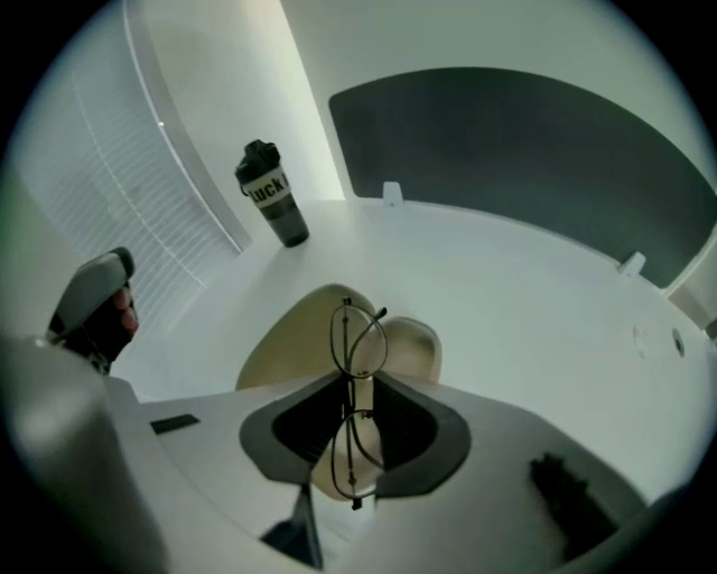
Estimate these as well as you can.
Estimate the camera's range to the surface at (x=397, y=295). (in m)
about 0.216 m

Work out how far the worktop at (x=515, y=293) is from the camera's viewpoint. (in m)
about 0.174 m

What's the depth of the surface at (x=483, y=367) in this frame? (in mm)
about 139 mm

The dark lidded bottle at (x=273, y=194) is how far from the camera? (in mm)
about 259 mm

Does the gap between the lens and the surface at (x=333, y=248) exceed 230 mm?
yep

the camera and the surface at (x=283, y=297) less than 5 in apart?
nope

